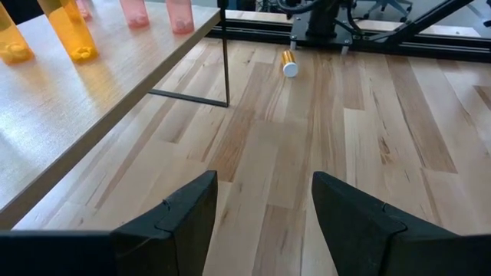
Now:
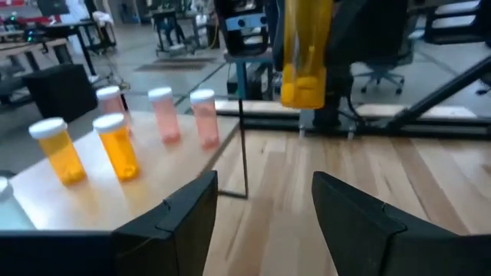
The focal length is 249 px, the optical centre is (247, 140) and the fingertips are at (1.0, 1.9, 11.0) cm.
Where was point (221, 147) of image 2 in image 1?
[196, 34]
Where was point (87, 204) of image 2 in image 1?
[34, 83]
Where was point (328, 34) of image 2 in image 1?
out of view
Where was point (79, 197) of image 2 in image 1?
[24, 76]
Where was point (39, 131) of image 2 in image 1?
out of view
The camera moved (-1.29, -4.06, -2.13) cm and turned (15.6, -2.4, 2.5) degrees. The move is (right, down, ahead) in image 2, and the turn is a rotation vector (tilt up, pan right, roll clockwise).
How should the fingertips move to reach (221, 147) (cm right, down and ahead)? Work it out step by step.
Same point in image 1: (196, 34)
Lens distortion: small
Corrected for the turn = (196, 34) rotated by (-15.6, 2.4, -2.5) degrees = (207, 110)
Shift in y = 110 - 147 = -37 px
Pixels from centre = 110 - 140 = -30 px
Depth = (focal length · move down - pixels from centre · move ahead) / shift = (249 · (-4.06) - (-30) · (-2.13)) / (-37) = (-1010.94 - 63.9) / (-37) = -1074.84 / (-37) = 29.0 cm
Right of the camera = (x - centre x) · depth / focal length = (221 - 247) · 29.0 / 249 = -3.0 cm
Down from the camera = (y - centre y) · depth / focal length = (147 - 140) · 29.0 / 249 = 0.8 cm
Offset = (right, down, depth) - fingertips = (-3.0, 0.8, 29.0) - (1.0, 1.9, 11.0) = (-4.0, -1.1, 18.0) cm
Is that point where the fingertips would close? no
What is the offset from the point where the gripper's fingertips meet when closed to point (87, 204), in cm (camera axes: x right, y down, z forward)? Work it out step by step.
Same point in image 1: (34, 83)
Lens distortion: small
Corrected for the turn = (34, 83) rotated by (-15.6, 2.4, -2.5) degrees = (54, 161)
Shift in y = 161 - 204 = -43 px
Pixels from centre = 161 - 140 = 21 px
Depth = (focal length · move down - pixels from centre · move ahead) / shift = (249 · (-4.06) - 21 · (-2.13)) / (-43) = (-1010.94 - (-44.73)) / (-43) = -966.21 / (-43) = 22.5 cm
Right of the camera = (x - centre x) · depth / focal length = (87 - 247) · 22.5 / 249 = -14.5 cm
Down from the camera = (y - centre y) · depth / focal length = (204 - 140) · 22.5 / 249 = 5.8 cm
Offset = (right, down, depth) - fingertips = (-14.5, 5.8, 22.5) - (1.0, 1.9, 11.0) = (-15.5, 3.9, 11.5) cm
Is that point where the fingertips would close? no
